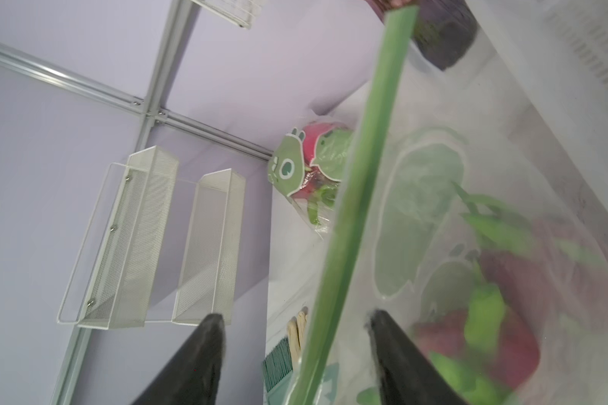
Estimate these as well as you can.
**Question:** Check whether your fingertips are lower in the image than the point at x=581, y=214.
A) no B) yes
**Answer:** B

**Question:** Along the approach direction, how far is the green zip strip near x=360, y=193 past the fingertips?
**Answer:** 2.3 cm.

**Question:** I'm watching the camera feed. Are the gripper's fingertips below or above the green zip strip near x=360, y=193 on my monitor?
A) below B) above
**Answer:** A

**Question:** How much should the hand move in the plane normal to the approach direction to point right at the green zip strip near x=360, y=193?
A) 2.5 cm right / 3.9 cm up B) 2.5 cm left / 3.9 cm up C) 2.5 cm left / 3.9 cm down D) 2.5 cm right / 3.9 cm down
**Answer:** A

